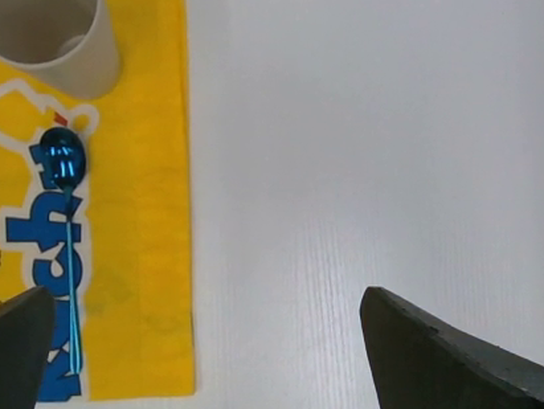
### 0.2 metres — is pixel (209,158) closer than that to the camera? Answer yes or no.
No

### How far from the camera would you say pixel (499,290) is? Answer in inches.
18.2 inches

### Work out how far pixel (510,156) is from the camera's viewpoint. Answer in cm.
47.2 centimetres

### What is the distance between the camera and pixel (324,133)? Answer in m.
0.458 metres

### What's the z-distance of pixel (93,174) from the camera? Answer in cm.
43.5 centimetres

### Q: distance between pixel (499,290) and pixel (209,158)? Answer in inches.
10.8 inches

